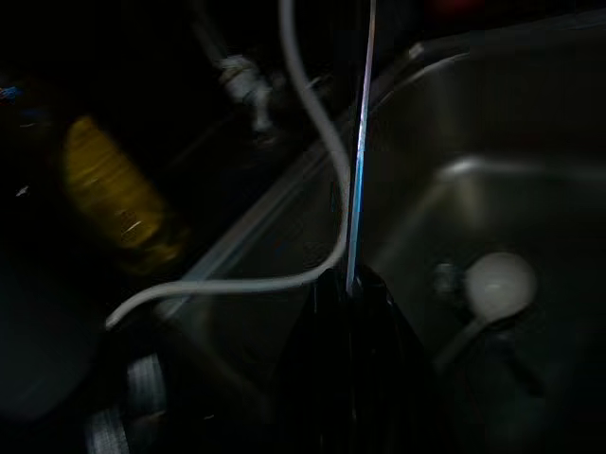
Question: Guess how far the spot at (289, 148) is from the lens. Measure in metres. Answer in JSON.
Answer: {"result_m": 0.49}

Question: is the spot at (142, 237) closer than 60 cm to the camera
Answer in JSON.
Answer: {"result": true}

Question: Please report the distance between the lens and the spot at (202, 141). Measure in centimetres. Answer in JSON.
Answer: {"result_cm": 49}

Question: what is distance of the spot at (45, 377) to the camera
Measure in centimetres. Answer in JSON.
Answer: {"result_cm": 31}

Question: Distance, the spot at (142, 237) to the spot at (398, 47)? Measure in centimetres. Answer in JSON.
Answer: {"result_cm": 45}

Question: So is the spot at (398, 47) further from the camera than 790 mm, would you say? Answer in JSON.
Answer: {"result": false}

